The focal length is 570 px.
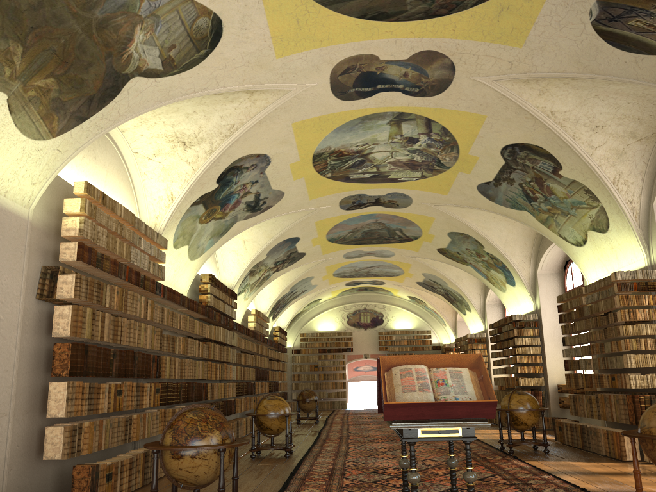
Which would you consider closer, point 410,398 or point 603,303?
point 410,398

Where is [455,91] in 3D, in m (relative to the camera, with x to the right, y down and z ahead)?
(2.59, -3.37, 11.56)

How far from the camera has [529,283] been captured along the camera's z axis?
2010cm

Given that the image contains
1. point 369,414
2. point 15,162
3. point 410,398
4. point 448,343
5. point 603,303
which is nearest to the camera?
point 410,398

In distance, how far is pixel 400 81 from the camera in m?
11.3

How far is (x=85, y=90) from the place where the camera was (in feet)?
26.2

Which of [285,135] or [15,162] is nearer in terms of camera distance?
[15,162]

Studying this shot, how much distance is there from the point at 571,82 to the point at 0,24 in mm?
9160

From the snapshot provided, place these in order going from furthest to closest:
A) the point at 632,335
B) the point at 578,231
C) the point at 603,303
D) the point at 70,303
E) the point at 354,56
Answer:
the point at 578,231, the point at 603,303, the point at 632,335, the point at 354,56, the point at 70,303

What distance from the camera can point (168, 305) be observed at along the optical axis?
1351 cm

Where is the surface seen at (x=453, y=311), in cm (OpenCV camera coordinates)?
(777, 337, 3522)

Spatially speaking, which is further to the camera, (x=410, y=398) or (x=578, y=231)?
(x=578, y=231)

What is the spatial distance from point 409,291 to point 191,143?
24.6 metres

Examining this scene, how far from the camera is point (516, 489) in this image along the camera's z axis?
335 inches

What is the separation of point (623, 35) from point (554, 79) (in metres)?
1.81

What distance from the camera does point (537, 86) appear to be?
10867mm

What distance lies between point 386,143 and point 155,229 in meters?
5.99

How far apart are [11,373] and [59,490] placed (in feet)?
8.15

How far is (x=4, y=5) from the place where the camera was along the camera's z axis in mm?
6162

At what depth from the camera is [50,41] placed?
6.95m

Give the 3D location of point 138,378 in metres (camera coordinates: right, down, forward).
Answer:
(-4.11, 2.63, 12.30)

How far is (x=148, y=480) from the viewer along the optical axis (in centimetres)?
976

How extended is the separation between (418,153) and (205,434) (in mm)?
10151
